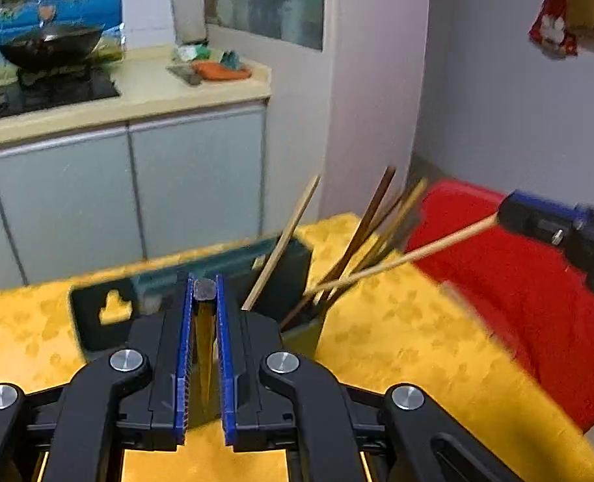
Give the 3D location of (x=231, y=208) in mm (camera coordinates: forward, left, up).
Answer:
(1193, 198, 97)

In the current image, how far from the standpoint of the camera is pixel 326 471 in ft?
0.176

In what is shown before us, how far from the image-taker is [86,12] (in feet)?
3.504

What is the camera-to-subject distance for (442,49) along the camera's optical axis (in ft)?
6.579

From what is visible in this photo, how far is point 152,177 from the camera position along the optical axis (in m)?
0.991

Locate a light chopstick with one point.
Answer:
[406, 259]

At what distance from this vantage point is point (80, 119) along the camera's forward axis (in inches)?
31.43

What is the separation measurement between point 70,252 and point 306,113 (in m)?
0.732

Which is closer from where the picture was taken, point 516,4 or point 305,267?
point 305,267

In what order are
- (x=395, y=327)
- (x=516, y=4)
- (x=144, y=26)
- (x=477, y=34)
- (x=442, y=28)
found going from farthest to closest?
(x=442, y=28)
(x=477, y=34)
(x=516, y=4)
(x=144, y=26)
(x=395, y=327)

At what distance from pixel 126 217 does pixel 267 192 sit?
42.8cm

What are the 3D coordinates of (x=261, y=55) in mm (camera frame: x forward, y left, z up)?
(1021, 82, 511)

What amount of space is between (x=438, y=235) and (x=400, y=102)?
34.5 centimetres

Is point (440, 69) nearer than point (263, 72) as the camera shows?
No

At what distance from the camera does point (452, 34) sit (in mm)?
1911

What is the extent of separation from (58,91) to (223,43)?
56.8 centimetres

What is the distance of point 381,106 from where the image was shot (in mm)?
931

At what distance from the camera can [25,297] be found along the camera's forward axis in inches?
18.08
